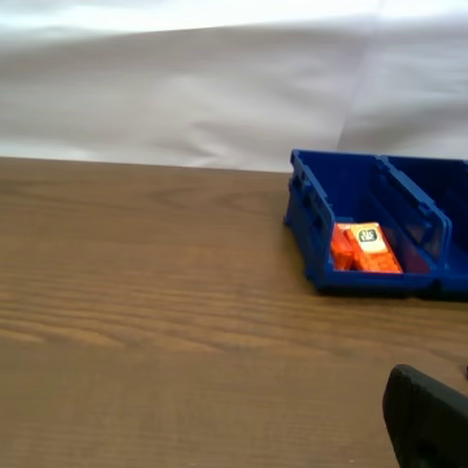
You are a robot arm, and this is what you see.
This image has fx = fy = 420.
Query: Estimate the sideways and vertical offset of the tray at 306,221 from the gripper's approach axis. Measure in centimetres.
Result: The sideways and vertical offset from the gripper's axis to the tray at 306,221 is 11.0 centimetres to the right and 9.8 centimetres down.
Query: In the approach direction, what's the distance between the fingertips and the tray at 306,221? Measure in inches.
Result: Only counting the approach direction, the tray at 306,221 is forward of the fingertip plane by 12.3 inches.
